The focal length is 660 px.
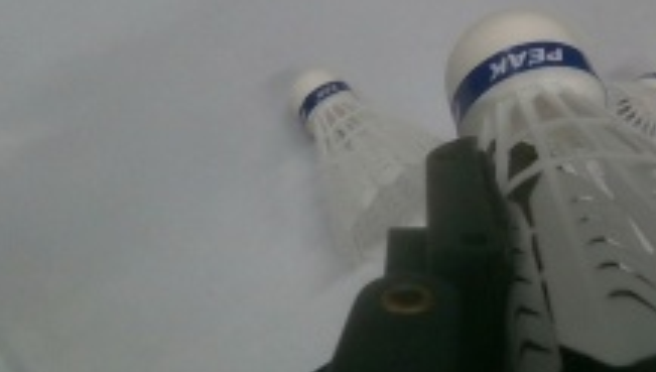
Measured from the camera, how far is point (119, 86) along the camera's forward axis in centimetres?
28.5

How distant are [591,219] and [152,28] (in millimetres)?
251

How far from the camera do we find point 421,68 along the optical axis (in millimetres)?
310

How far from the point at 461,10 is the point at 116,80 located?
0.17 metres

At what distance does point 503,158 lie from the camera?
98mm

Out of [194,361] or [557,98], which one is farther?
[194,361]

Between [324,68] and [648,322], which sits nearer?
[648,322]

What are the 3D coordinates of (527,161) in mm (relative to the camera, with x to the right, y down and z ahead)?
(30, -4, 94)

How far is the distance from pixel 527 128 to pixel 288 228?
0.18 meters

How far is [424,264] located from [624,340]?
28 mm

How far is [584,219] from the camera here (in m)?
0.08

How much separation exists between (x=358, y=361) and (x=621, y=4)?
1.120 feet

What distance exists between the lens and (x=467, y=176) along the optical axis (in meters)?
0.09

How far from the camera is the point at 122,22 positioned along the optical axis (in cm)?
29.4

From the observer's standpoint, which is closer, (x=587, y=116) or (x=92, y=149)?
(x=587, y=116)

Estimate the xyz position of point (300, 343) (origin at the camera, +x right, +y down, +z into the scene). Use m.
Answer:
(-0.010, 0.061, 0.264)

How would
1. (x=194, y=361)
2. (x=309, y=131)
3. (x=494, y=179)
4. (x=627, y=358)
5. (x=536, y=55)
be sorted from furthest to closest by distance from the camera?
(x=309, y=131) > (x=194, y=361) > (x=536, y=55) > (x=494, y=179) > (x=627, y=358)

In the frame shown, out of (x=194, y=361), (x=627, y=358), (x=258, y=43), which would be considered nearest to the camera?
(x=627, y=358)

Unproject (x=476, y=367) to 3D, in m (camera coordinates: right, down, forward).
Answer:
(0.018, 0.022, 0.079)

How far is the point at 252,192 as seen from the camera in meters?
0.28

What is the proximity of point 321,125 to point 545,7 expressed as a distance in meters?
0.15

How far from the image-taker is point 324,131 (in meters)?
0.27

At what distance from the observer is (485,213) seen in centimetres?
8.4
